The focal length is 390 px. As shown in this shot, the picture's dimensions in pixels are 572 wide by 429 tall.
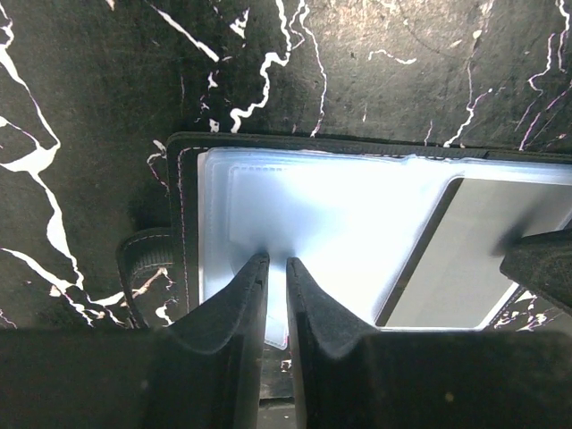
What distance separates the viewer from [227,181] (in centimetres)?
12.3

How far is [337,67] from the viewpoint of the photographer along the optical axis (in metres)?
0.103

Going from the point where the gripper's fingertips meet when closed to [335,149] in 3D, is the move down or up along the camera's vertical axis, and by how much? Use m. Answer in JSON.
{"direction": "up", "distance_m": 0.039}

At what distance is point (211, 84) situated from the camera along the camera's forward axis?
10.3 centimetres

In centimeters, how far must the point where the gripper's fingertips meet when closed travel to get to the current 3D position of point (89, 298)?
8.3

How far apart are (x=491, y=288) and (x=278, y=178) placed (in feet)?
0.370

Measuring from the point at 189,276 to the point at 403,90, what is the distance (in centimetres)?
10.2

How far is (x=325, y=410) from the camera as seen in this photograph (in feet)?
0.181

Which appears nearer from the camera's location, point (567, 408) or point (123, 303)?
point (567, 408)

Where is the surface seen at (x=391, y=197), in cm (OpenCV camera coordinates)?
(3.6, -0.6, 13.4)

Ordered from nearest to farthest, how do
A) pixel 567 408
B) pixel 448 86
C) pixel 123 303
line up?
1. pixel 567 408
2. pixel 448 86
3. pixel 123 303

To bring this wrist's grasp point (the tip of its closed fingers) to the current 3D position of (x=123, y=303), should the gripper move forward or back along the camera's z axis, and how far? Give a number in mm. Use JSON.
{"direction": "forward", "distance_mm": 20}

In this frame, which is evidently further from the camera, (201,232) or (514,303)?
(514,303)

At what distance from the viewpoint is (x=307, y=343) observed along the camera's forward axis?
0.235 feet

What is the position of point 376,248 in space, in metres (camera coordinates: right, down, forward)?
(0.035, 0.013, 0.149)

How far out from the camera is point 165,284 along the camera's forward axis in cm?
16.2

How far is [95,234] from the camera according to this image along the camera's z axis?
0.138 m

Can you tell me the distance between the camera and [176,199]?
0.420 ft

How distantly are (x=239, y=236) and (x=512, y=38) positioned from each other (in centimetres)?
10.1

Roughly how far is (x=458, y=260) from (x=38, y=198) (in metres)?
0.156

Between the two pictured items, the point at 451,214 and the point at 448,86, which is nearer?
the point at 448,86

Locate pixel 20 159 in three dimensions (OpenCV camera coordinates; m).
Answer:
(-0.079, -0.016, 0.113)

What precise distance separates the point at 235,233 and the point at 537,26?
10.7 cm

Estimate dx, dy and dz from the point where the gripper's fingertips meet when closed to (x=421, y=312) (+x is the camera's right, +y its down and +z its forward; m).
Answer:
(0.067, 0.026, 0.028)

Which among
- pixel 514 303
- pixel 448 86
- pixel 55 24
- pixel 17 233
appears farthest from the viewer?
pixel 514 303

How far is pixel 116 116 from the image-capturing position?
107mm
